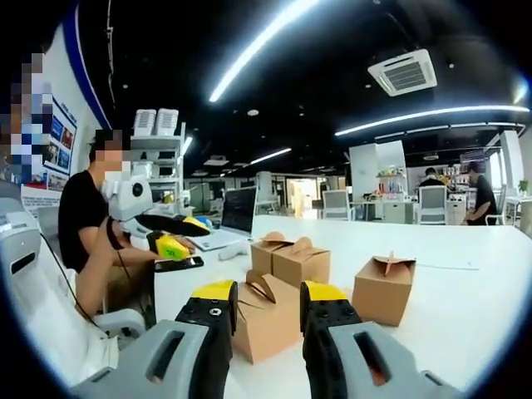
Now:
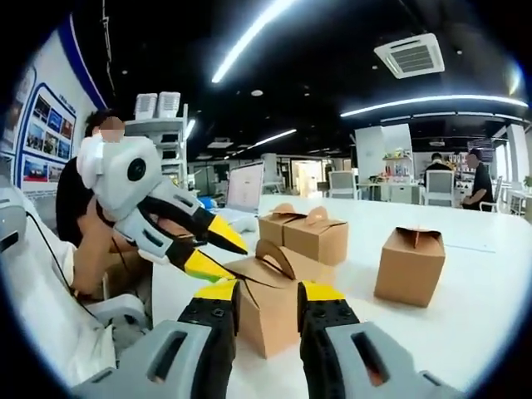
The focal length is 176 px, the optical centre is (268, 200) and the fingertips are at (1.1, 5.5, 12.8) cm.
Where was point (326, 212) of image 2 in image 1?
[310, 241]
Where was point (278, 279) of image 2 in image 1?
[263, 302]
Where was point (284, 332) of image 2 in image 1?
[268, 344]
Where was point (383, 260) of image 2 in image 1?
[356, 287]
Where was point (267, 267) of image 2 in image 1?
[254, 291]
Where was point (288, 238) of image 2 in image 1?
[275, 264]
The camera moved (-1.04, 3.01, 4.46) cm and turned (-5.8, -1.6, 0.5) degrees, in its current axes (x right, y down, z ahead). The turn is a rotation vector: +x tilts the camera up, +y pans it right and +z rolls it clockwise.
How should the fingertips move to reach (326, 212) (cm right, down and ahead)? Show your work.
In image 1: (310, 241)
Lens distortion: small
Without the rotation = (310, 241) rotated by (5.8, 1.6, -0.5) degrees = (315, 222)
Parallax in x = 315 - 326 = -11 px
Pixels from centre = 315 - 268 = 47 px
Depth = (focal length * move right - pixels from centre * move ahead) / parallax = (176 * (-1.04) - 47 * 4.46) / (-11) = (-183.04 - 209.62) / (-11) = -392.66 / (-11) = 35.7 cm
Right of the camera: about 12.1 cm
Down from the camera: about 2.5 cm
From the fingertips = (right, down, depth) - fingertips = (12.1, 2.5, 35.7) - (1.1, 5.5, 12.8) = (11.0, -3.0, 22.9) cm
Would the fingertips close on that exact spot? no
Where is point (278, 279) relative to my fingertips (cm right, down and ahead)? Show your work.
In image 1: (263, 302)
Lens distortion: too large to triangulate
Depth: about 15.5 cm
Right of the camera: about 0.9 cm
Down from the camera: about 7.5 cm
From the fingertips = (right, down, depth) - fingertips = (0.9, 7.5, 15.5) - (1.1, 5.5, 12.8) = (-0.2, 2.0, 2.7) cm
Would the fingertips close on that exact spot? no
